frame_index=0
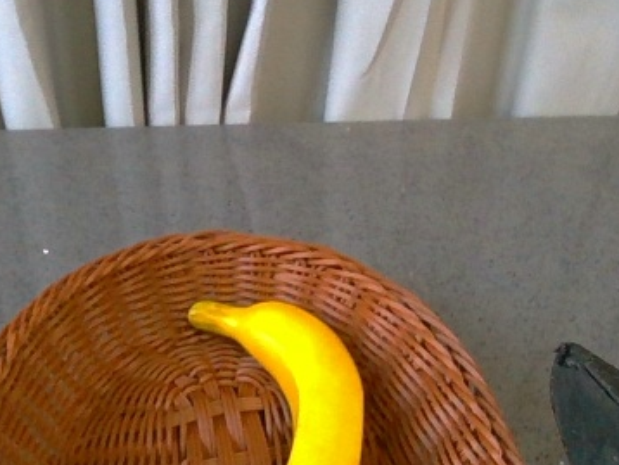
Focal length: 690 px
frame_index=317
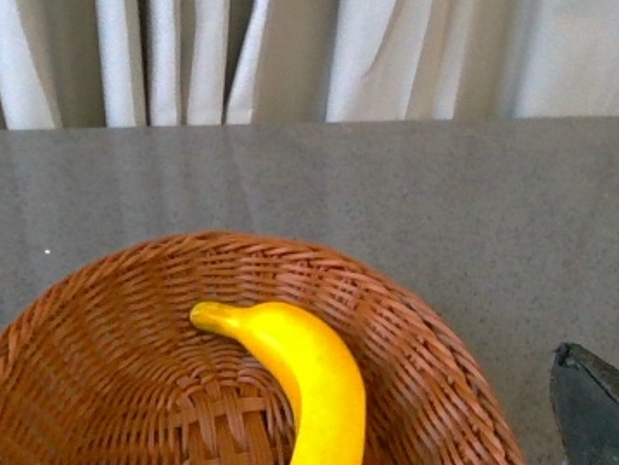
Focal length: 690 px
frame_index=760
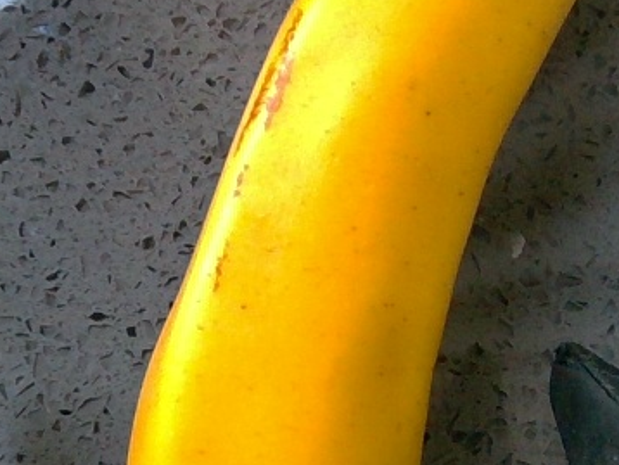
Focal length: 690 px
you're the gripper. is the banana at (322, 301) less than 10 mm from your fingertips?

No

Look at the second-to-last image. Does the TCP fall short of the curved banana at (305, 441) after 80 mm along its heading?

Yes

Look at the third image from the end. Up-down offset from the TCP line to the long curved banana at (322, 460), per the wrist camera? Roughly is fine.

Down by 167 mm

